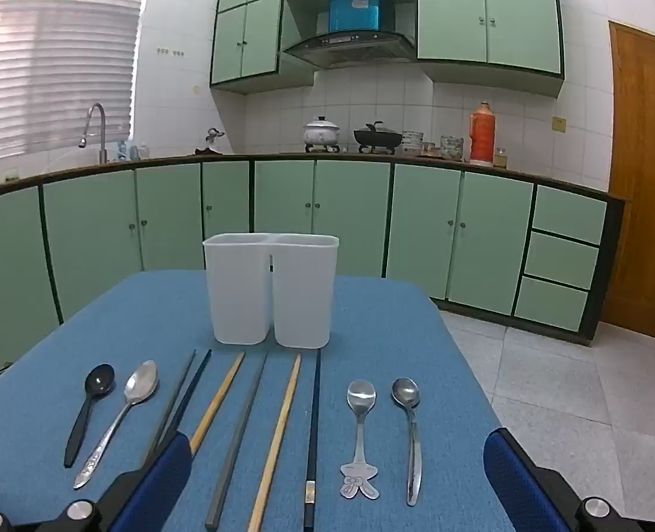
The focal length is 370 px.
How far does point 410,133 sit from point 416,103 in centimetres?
55.5

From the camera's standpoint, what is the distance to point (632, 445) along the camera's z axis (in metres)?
0.82

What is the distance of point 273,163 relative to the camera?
2.20 m

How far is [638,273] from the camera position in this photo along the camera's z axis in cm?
169.8

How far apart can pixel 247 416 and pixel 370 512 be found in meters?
0.14

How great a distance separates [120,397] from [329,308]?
0.25 m

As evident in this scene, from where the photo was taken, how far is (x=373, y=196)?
1935 mm

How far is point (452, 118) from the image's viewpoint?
2.11 metres

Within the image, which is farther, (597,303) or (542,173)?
(542,173)

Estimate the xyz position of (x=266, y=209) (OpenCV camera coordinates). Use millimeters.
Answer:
(-388, -366, 2306)

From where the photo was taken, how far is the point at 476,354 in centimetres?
142.7

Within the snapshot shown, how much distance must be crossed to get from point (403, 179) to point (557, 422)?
1345 mm

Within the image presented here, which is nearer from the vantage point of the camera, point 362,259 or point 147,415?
point 147,415

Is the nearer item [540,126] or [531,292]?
[531,292]

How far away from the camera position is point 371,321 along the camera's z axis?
50.2cm

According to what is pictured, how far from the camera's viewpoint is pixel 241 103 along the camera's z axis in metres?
2.79

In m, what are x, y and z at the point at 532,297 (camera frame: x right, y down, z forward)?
(1.021, 0.125, 1.616)
